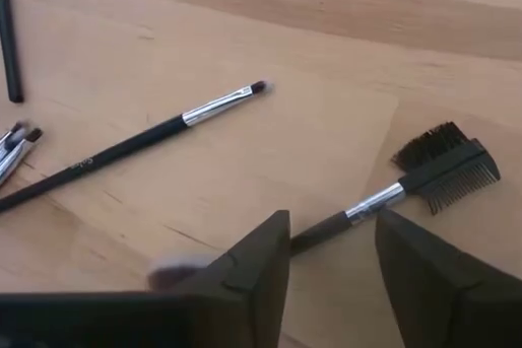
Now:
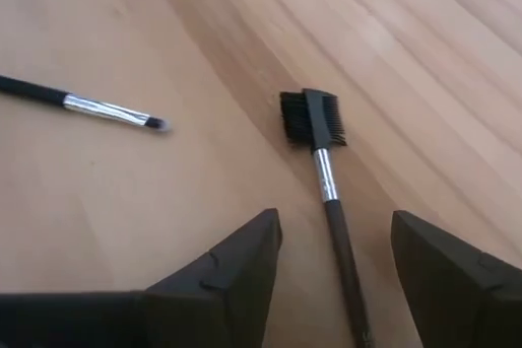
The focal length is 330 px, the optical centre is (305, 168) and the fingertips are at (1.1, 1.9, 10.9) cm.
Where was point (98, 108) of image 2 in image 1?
[209, 108]
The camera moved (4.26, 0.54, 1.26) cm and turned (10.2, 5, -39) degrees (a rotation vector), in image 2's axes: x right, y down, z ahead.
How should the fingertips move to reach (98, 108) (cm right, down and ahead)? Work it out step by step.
Same point in image 1: (209, 108)
Lens distortion: small
Without the rotation = (209, 108) rotated by (-10.2, -5, 39) degrees = (223, 107)
Parallax in x = 223 − 98 = 125 px
Pixels from centre = 223 − 305 = -82 px
Depth = (focal length × move right − pixels from centre × move ahead) / parallax = (330 × 4.26 − (-82) × 1.26) / 125 = (1405.8 − (-103.32)) / 125 = 1509.12 / 125 = 12.1 cm
Right of the camera = (x − centre x) × depth / focal length = (98 − 305) × 12.1 / 330 = -7.6 cm
Down from the camera = (y − centre y) × depth / focal length = (108 − 168) × 12.1 / 330 = -2.2 cm
From the fingertips = (right, down, depth) − fingertips = (-7.6, -2.2, 12.1) − (1.1, 1.9, 10.9) = (-8.7, -4.1, 1.2) cm
Would the fingertips close on that exact spot? no
